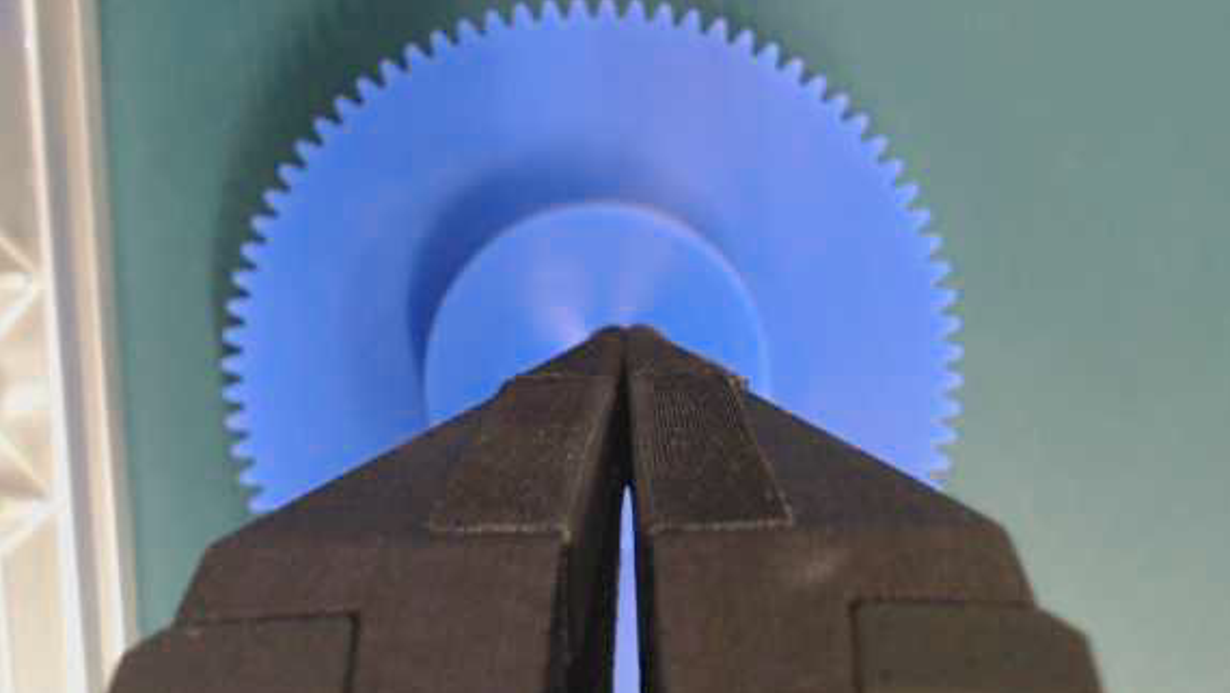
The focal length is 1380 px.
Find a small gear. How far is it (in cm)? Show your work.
Pixel: (570, 171)
Edge pixels: (247, 263), (923, 230)
Apparent size = sqrt((923 - 247)^2 + (263 - 230)^2) = 677 px
True size ≈ 11.9 cm
Distance = focal length * true size / apparent size = 1380 * 11.9 / 677 = 24.3 cm
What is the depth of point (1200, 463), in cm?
26.5
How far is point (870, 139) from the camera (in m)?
0.246
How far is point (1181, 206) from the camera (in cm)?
26.2
